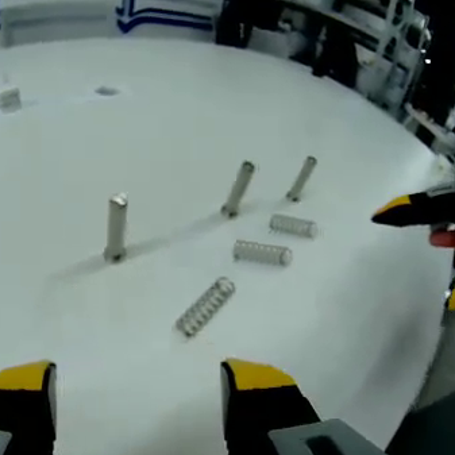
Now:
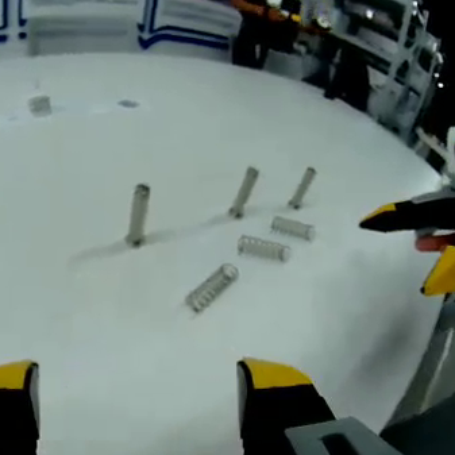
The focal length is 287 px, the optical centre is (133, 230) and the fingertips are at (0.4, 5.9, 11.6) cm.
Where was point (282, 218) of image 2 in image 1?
[282, 215]
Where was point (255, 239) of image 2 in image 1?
[253, 243]
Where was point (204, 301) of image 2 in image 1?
[197, 325]
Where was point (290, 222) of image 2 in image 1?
[290, 219]
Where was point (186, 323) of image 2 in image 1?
[178, 349]
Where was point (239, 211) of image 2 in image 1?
[233, 209]
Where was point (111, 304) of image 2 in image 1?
[91, 333]
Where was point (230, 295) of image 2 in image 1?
[227, 312]
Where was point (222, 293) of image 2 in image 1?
[217, 312]
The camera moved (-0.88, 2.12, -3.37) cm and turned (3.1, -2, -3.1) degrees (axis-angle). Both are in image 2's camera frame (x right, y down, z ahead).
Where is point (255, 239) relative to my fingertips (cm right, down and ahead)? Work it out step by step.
Same point in image 1: (253, 243)
Lens distortion: small
Without the rotation = (253, 243) rotated by (-3.1, 2, 3.1) degrees = (264, 266)
Disparity in y = 266 − 239 = 27 px
Pixels from centre = 266 − 230 = 36 px
Depth = (focal length × move down − pixels from centre × move ahead) ÷ disparity = (287 × 2.12 − 36 × (-3.37)) ÷ 27 = (608.44 − (-121.32)) ÷ 27 = 729.76 ÷ 27 = 27.0 cm
Right of the camera ≈ 12.3 cm
Down from the camera ≈ 0.9 cm
From the fingertips = (right, down, depth) − fingertips = (12.3, 0.9, 27.0) − (0.4, 5.9, 11.6) = (11.9, -5.0, 15.4) cm
If I closed now, would that point be between the fingertips? no
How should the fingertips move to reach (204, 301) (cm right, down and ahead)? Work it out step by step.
Same point in image 1: (197, 325)
Lens distortion: small
Without the rotation = (197, 325) rotated by (-3.1, 2, 3.1) degrees = (203, 347)
Disparity in y = 347 − 301 = 46 px
Pixels from centre = 347 − 230 = 117 px
Depth = (focal length × move down − pixels from centre × move ahead) ÷ disparity = (287 × 2.12 − 117 × (-3.37)) ÷ 46 = (608.44 − (-394.29)) ÷ 46 = 1002.73 ÷ 46 = 21.8 cm
Right of the camera ≈ 5.6 cm
Down from the camera ≈ 5.6 cm
From the fingertips = (right, down, depth) − fingertips = (5.6, 5.6, 21.8) − (0.4, 5.9, 11.6) = (5.2, -0.3, 10.2) cm
If I closed now, would that point be between the fingertips? no
